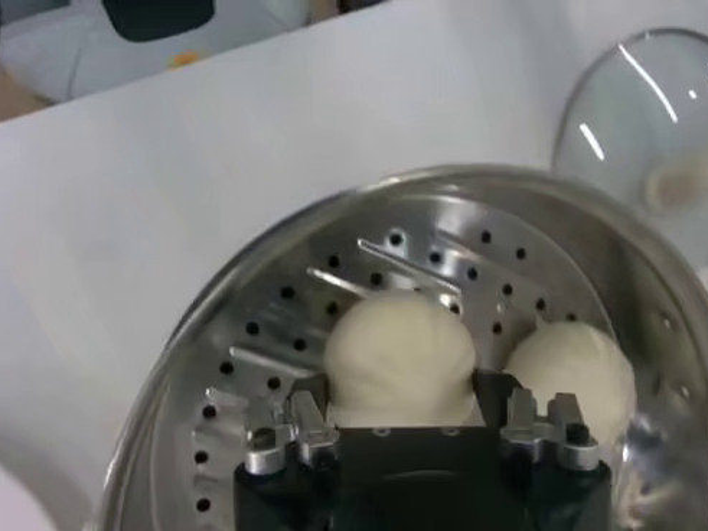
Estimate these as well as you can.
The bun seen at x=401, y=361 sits 21 centimeters from the camera.
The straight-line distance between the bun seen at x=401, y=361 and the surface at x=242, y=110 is 26 centimeters.
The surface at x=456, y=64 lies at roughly 42 centimeters from the camera.
